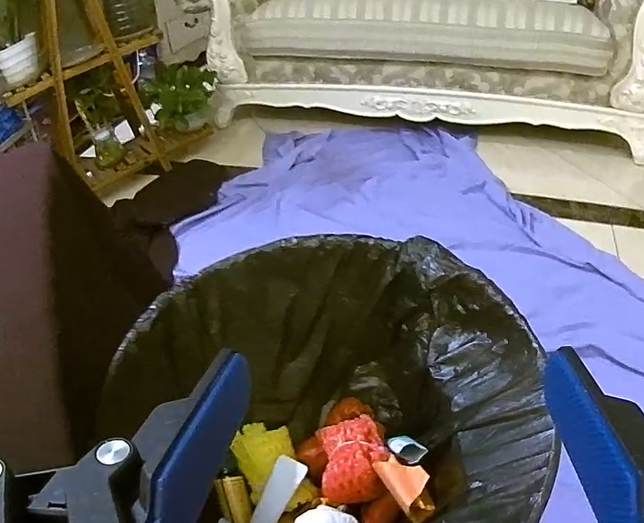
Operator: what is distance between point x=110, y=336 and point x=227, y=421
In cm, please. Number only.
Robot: 24.1
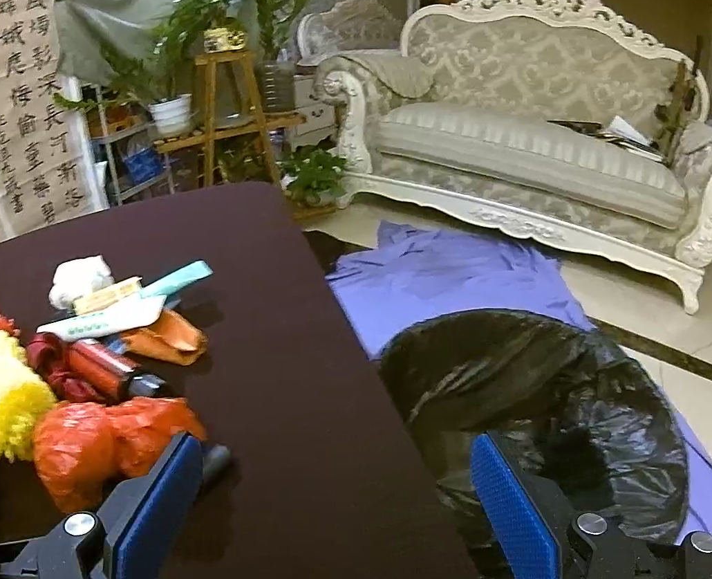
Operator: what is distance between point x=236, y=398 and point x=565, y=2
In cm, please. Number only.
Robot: 241.4
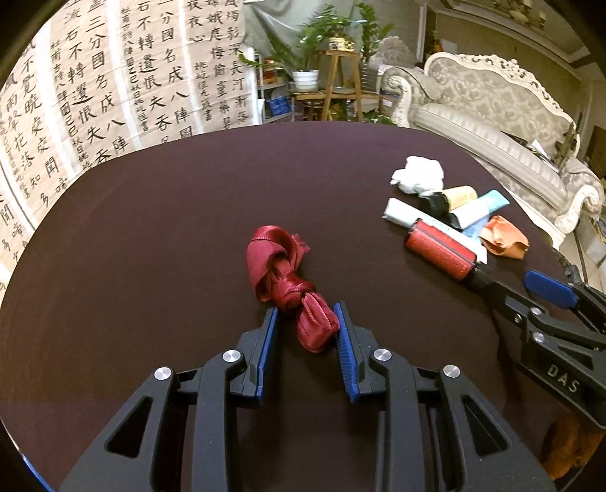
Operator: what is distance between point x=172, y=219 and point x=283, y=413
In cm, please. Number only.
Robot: 18.0
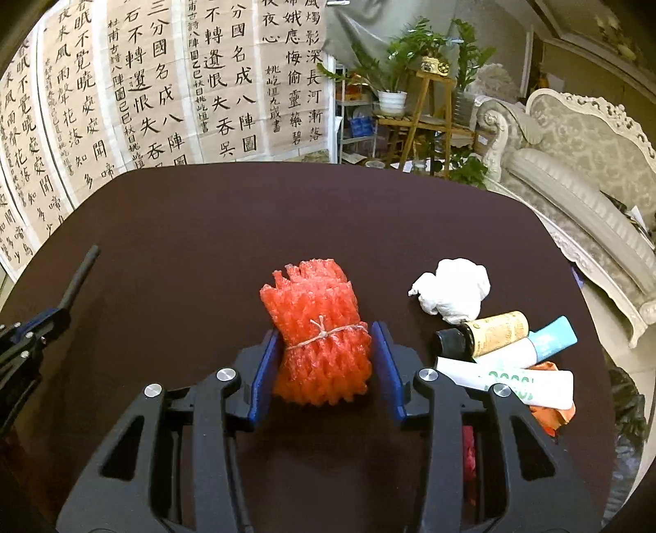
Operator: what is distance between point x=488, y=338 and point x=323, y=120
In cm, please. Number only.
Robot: 118.3
